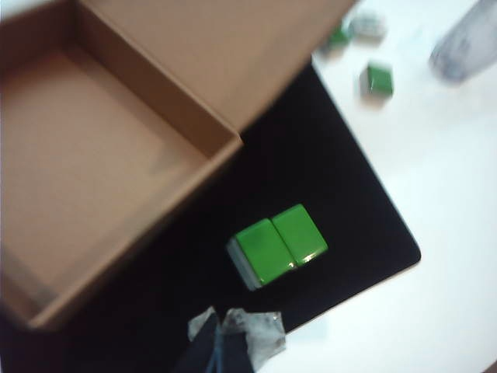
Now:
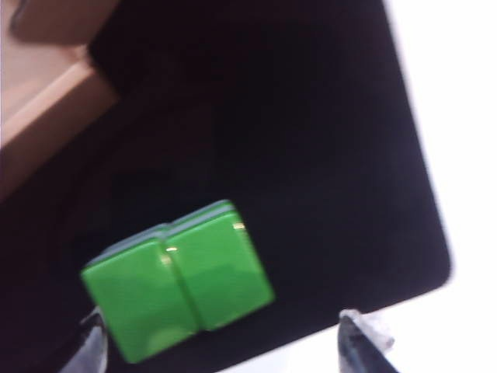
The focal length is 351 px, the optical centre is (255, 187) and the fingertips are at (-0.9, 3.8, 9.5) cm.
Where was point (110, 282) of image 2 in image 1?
[249, 239]
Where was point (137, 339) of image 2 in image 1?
[265, 267]
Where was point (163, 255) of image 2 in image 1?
[273, 227]
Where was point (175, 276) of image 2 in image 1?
[279, 237]
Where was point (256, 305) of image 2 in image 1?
[321, 250]
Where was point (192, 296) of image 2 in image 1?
[289, 246]
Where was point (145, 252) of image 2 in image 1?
[264, 226]
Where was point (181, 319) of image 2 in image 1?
[285, 257]
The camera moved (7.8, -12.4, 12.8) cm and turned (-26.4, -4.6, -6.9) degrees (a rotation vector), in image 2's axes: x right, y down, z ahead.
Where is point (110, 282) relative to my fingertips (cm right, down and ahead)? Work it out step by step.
Match in image 1: (249, 239)
Lens distortion: small
Without the rotation = (249, 239) rotated by (26.4, 4.6, 6.9) degrees = (282, 74)
Shift in y = 74 − 282 = -208 px
Pixels from centre = 74 − 187 = -113 px
Depth = (focal length × move down − pixels from centre × move ahead) ÷ shift = (351 × (-12.4) − (-113) × 12.8) ÷ (-208) = (-4352.4 − (-1446.4)) ÷ (-208) = -2906 ÷ (-208) = 14.0 cm
Right of the camera = (x − centre x) × depth ÷ focal length = (110 − 255) × 14.0 ÷ 351 = -5.8 cm
Down from the camera = (y − centre y) × depth ÷ focal length = (282 − 187) × 14.0 ÷ 351 = 3.8 cm
Offset = (right, down, depth) − fingertips = (-5.8, 3.8, 14.0) − (-0.9, 3.8, 9.5) = (-4.9, 0.0, 4.5) cm
Would the fingertips close on that exact spot? no
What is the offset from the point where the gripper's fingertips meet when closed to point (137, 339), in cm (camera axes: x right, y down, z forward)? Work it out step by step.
Match in image 1: (265, 267)
Lens distortion: small
Without the rotation = (265, 267) rotated by (26.4, 4.6, 6.9) degrees = (294, 105)
Shift in y = 105 − 339 = -234 px
Pixels from centre = 105 − 187 = -82 px
Depth = (focal length × move down − pixels from centre × move ahead) ÷ shift = (351 × (-12.4) − (-82) × 12.8) ÷ (-234) = (-4352.4 − (-1049.6)) ÷ (-234) = -3302.8 ÷ (-234) = 14.1 cm
Right of the camera = (x − centre x) × depth ÷ focal length = (137 − 255) × 14.1 ÷ 351 = -4.7 cm
Down from the camera = (y − centre y) × depth ÷ focal length = (339 − 187) × 14.1 ÷ 351 = 6.1 cm
Offset = (right, down, depth) − fingertips = (-4.7, 6.1, 14.1) − (-0.9, 3.8, 9.5) = (-3.8, 2.3, 4.6) cm
Would the fingertips close on that exact spot? no
